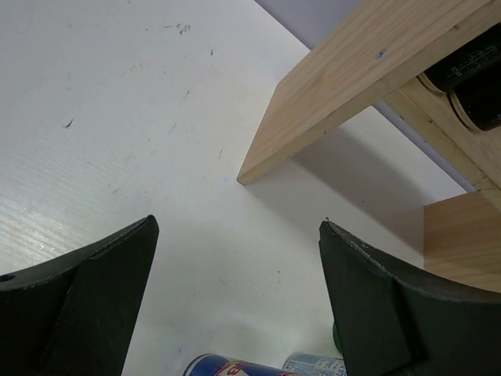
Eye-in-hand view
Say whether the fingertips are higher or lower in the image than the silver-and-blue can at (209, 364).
In the image, the fingertips appear higher than the silver-and-blue can at (209, 364).
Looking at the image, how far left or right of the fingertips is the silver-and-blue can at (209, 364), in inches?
Probably 1.1 in left.
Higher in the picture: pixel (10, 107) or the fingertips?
In the picture, pixel (10, 107) appears higher than the fingertips.
